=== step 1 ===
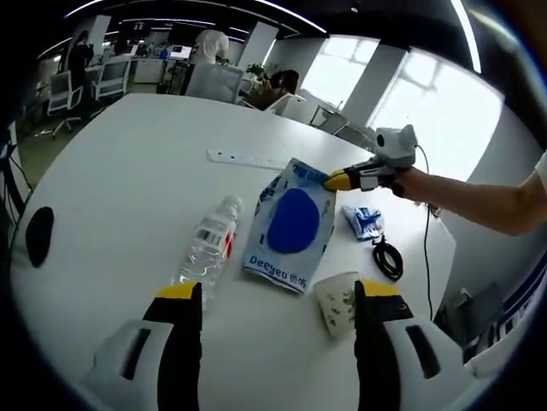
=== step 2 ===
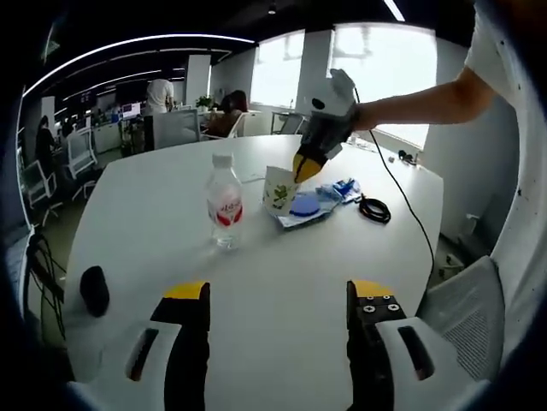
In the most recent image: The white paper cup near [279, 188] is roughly 58 millimetres across.
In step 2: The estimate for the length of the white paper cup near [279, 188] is 85 millimetres.
